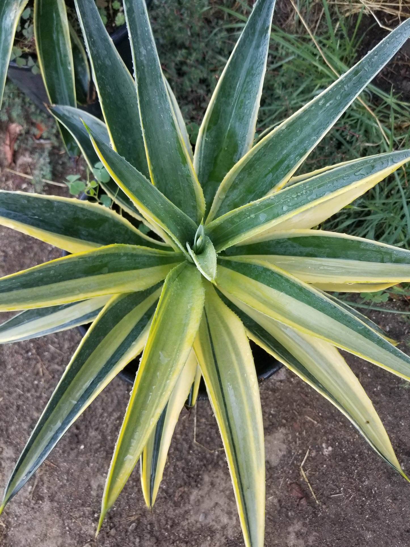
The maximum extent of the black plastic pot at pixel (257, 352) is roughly 27 cm.
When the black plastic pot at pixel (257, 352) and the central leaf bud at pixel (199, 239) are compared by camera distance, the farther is the black plastic pot.
